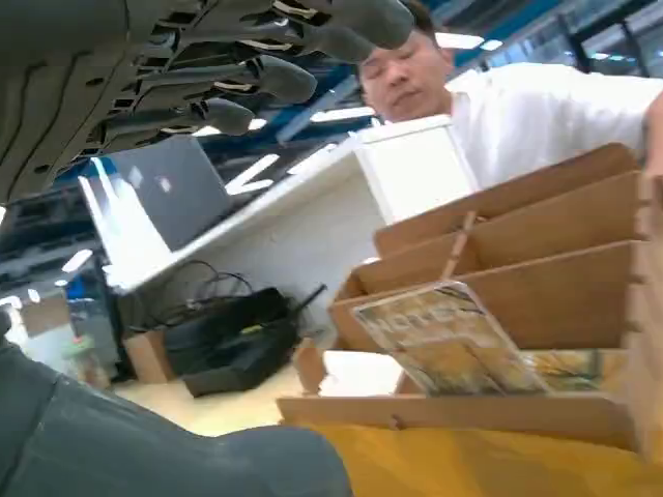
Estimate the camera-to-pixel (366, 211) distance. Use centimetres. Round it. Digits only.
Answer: 72
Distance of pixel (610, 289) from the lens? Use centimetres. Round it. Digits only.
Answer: 21
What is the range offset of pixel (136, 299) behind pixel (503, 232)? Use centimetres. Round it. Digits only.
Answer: 81
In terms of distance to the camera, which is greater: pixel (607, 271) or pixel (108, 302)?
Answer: pixel (108, 302)
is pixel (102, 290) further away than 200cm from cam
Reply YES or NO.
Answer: NO
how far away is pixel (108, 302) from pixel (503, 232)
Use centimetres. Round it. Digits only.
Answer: 98
